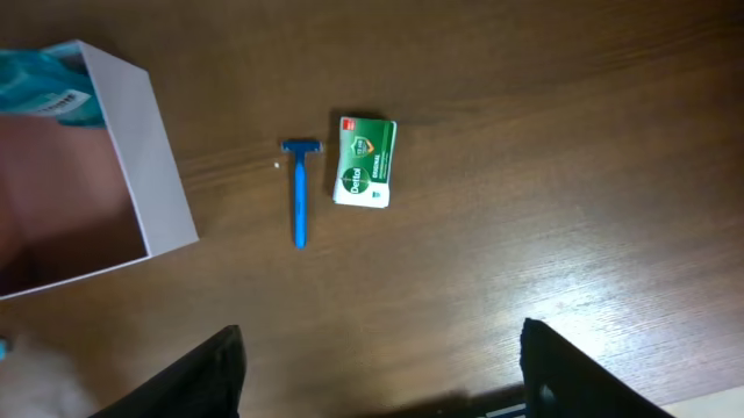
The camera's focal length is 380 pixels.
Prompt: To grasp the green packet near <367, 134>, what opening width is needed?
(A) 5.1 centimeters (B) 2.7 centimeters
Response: (A)

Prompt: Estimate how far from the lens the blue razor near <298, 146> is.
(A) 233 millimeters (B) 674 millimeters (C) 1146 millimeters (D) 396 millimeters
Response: (D)

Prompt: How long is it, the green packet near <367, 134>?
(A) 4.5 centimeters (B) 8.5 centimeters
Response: (B)

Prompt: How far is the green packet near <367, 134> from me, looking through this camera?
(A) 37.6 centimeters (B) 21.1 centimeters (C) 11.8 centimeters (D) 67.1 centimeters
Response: (A)

